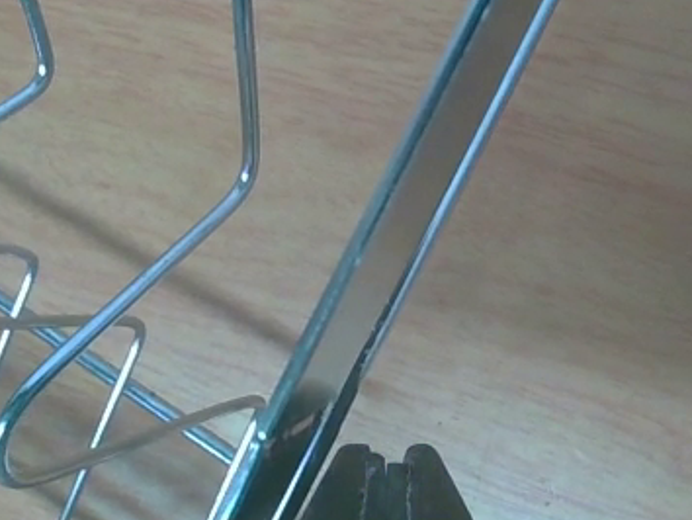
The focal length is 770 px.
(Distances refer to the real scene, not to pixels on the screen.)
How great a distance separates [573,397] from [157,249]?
0.334ft

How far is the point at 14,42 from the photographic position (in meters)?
0.20

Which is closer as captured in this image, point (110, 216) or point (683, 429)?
point (683, 429)

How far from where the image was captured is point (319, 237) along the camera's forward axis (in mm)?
174

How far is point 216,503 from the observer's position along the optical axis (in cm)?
18.3

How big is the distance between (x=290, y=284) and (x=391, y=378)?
3.1 centimetres

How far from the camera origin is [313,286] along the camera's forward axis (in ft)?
0.57

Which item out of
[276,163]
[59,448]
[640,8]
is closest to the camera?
[640,8]

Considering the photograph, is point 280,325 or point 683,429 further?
point 280,325

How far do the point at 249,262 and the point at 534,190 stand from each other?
67mm

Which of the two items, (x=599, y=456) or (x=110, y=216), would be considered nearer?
(x=599, y=456)

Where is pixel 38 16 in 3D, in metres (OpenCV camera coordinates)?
(-0.078, -0.062, 0.195)

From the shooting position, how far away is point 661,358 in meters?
0.15

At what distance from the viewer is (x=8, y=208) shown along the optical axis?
0.20 m

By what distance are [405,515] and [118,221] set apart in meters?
0.13

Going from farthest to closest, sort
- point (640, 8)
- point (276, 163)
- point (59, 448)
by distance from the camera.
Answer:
point (59, 448) → point (276, 163) → point (640, 8)

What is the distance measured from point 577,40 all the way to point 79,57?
12.1cm

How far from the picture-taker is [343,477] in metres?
0.08

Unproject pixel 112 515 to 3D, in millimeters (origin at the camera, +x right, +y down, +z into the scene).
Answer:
(-57, 62, 195)

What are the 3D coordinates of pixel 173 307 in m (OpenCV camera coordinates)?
(-0.041, 0.011, 0.187)

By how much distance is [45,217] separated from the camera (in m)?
0.20

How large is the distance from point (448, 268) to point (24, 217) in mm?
111

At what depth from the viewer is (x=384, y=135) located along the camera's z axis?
16.8 centimetres
